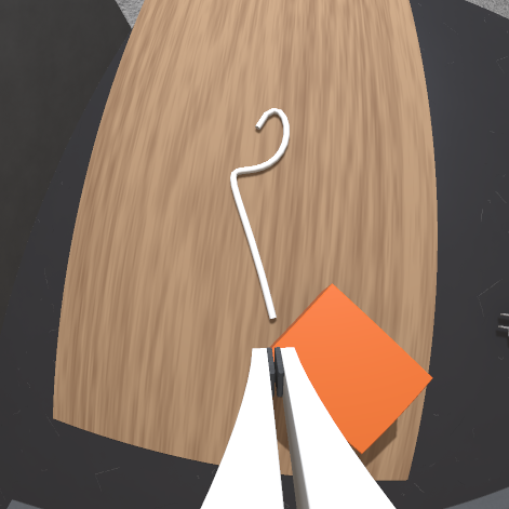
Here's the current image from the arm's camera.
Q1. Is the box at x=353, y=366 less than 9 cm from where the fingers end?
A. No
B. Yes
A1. A

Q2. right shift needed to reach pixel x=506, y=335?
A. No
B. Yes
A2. B

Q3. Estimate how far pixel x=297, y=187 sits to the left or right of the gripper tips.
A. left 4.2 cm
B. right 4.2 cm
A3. B

